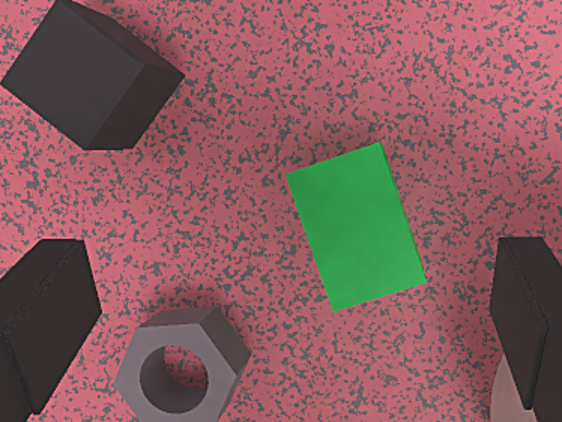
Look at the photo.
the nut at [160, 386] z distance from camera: 17.9 centimeters
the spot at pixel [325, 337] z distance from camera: 17.5 centimeters
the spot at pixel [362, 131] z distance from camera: 16.5 centimeters
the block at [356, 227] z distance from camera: 14.6 centimeters
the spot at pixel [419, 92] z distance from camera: 16.0 centimeters
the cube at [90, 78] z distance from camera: 15.0 centimeters
